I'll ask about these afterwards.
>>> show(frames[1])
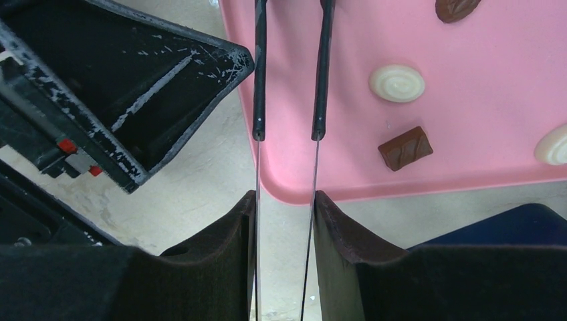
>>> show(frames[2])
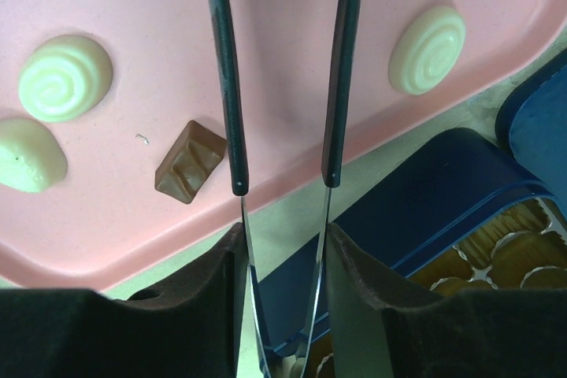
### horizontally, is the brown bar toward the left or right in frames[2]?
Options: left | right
left

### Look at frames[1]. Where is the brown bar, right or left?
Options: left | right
right

